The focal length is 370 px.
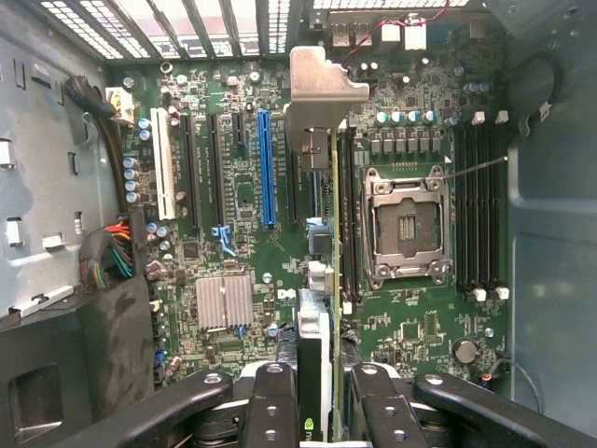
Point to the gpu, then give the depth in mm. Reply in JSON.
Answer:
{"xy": [316, 363], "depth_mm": 124}

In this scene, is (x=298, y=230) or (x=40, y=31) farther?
(x=298, y=230)

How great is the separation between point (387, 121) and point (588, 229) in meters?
0.161

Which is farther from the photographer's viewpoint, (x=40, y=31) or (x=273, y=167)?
(x=273, y=167)

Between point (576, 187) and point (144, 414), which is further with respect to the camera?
point (576, 187)

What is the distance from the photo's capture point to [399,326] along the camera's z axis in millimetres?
322

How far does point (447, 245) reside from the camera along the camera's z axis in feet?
1.038

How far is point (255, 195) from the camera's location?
0.304 meters

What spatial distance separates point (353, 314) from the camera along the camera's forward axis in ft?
1.043

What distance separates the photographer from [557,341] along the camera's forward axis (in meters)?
0.271

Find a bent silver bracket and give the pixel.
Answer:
(322, 80)

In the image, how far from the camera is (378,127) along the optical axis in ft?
1.000

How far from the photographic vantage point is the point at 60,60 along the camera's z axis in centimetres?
22.7

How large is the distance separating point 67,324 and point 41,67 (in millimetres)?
147

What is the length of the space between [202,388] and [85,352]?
13.4 centimetres

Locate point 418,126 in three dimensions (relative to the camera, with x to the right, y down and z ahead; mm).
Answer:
(101, -85, 307)

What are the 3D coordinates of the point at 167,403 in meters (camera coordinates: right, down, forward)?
(-0.031, 0.041, 0.086)

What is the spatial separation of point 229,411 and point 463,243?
277mm

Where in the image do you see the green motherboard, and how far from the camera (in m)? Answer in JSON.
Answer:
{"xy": [242, 262], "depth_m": 0.308}

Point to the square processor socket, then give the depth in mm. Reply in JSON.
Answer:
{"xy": [407, 225], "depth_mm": 312}

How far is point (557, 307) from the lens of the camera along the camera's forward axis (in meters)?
0.269
